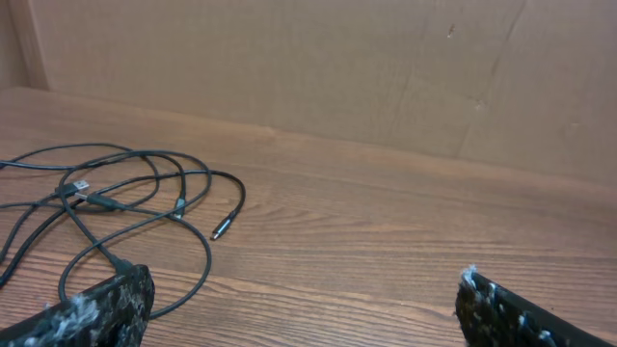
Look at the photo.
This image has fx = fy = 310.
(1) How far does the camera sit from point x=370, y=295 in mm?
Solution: 305 millimetres
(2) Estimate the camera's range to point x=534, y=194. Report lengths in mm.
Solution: 555 millimetres
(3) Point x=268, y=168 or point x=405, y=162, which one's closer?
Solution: point x=268, y=168
